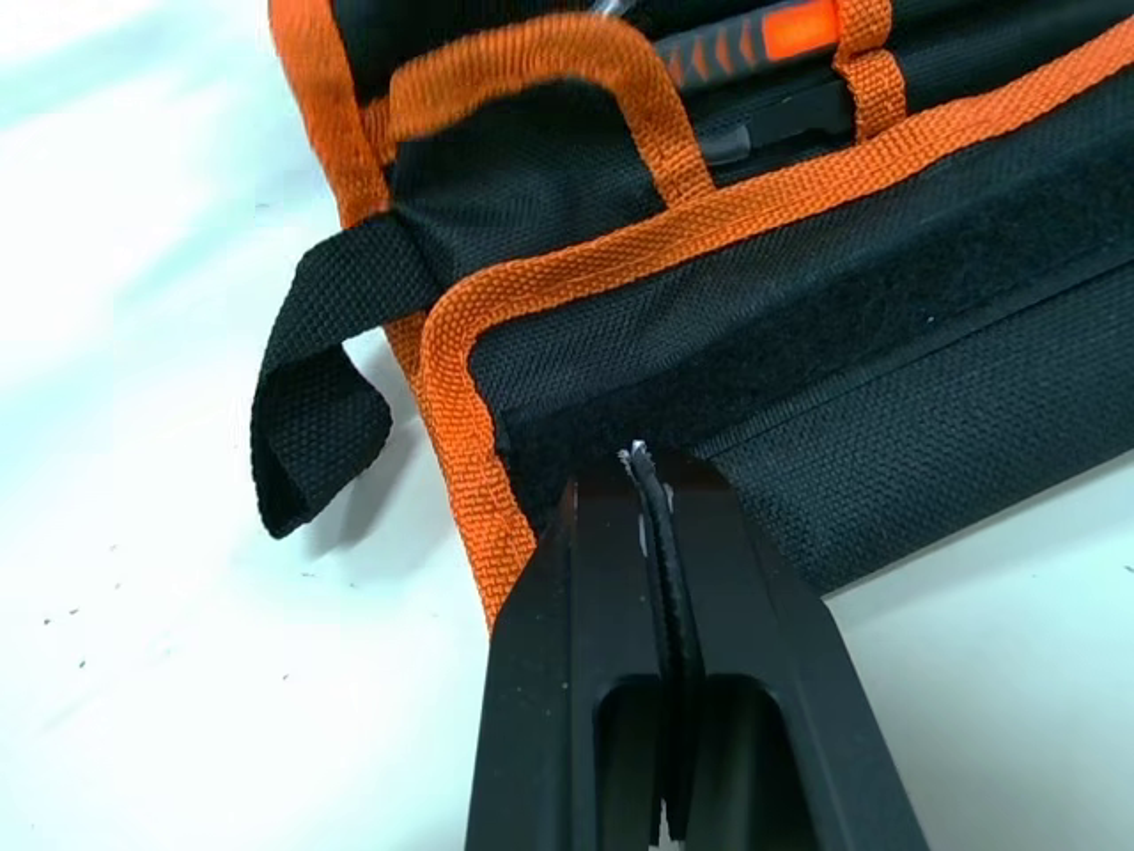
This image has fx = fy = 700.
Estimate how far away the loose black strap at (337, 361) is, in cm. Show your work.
Real size ≈ 5.5 cm
Opposite edges: (274, 536), (391, 214)
Apparent size = √((391 - 274)² + (536 - 214)²) = 343 px
Depth = focal length × real size / apparent size = 700 × 5.5 / 343 = 11.2 cm
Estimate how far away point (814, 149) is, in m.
0.118
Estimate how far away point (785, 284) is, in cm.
10.5
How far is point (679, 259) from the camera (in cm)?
11.1
